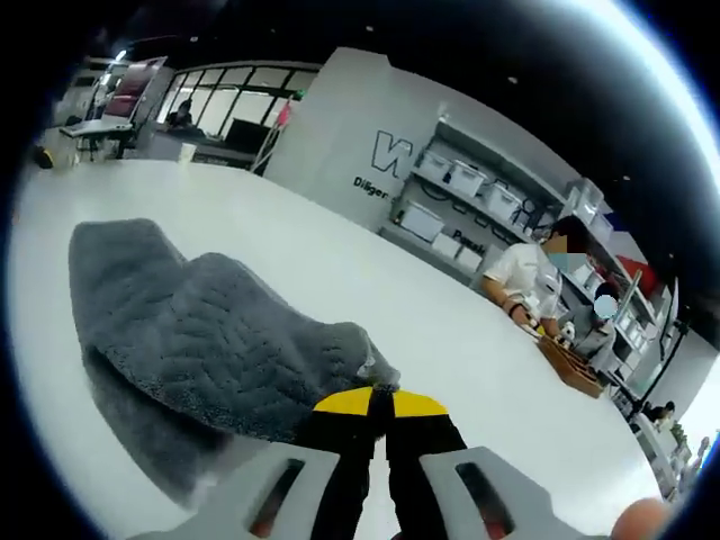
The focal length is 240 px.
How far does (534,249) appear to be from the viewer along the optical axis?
1.056m

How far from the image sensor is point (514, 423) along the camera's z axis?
27.4cm

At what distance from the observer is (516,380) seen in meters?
0.412

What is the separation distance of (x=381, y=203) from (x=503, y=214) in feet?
4.463

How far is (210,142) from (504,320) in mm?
3200

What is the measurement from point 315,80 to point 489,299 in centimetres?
318.5

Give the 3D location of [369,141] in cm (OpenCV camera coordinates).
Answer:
(-2.9, -163.5, 245.8)

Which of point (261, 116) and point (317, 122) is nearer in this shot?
point (317, 122)

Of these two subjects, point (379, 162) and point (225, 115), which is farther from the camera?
point (225, 115)

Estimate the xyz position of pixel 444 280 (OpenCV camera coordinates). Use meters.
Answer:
(0.288, 0.001, 0.913)

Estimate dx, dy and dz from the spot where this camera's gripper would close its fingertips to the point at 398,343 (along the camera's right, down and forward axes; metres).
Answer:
(0.029, 0.039, 0.219)

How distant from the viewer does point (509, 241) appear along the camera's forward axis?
2450 millimetres

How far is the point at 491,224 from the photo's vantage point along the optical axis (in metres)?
2.448

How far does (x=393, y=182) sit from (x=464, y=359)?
8.215ft

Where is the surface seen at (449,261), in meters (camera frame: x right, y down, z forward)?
(0.731, -0.179, 2.170)

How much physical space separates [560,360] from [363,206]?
2.500 m

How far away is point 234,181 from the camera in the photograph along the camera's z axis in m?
0.761

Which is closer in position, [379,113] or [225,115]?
[379,113]

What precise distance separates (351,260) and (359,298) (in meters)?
0.180

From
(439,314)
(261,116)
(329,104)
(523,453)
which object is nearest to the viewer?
(523,453)

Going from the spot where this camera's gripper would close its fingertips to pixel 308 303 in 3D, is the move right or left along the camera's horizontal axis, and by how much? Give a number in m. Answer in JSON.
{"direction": "left", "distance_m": 0.101}

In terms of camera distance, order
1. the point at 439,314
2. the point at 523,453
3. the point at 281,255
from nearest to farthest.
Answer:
the point at 523,453
the point at 281,255
the point at 439,314

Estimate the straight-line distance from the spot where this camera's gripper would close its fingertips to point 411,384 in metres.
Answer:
0.167

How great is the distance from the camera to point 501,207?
5.995ft

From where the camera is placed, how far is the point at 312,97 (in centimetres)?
228.6

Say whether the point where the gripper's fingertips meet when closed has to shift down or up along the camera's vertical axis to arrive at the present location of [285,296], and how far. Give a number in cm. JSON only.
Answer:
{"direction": "up", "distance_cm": 3.3}

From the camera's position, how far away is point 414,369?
30.5 cm
